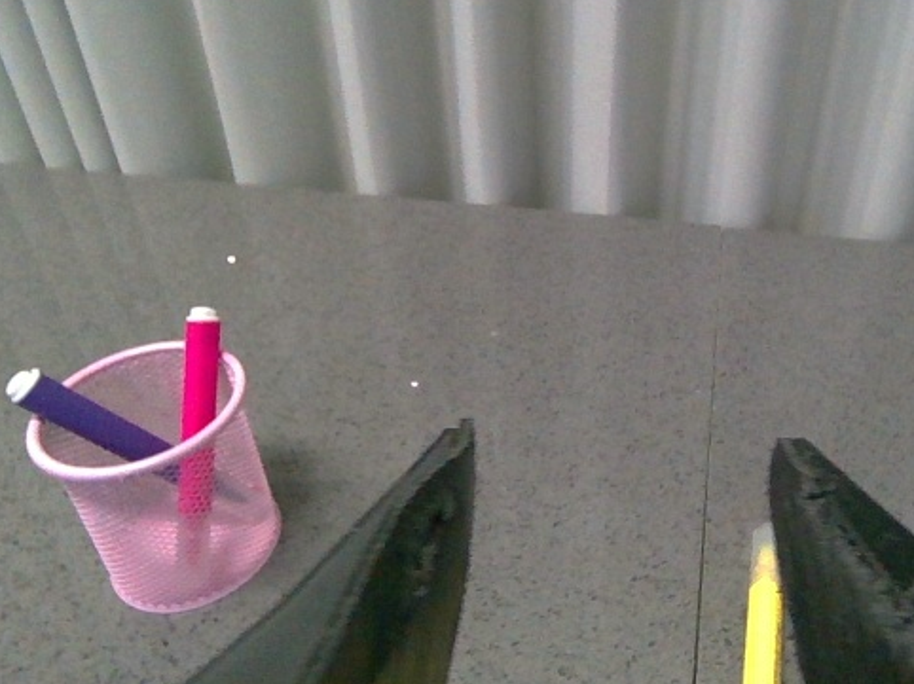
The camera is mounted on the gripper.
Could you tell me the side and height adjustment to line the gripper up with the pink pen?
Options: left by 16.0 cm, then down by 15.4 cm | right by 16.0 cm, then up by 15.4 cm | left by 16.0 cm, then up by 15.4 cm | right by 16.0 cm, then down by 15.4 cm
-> left by 16.0 cm, then down by 15.4 cm
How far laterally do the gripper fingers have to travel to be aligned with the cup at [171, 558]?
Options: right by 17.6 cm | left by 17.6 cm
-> left by 17.6 cm
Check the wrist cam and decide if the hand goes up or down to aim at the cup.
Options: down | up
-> down
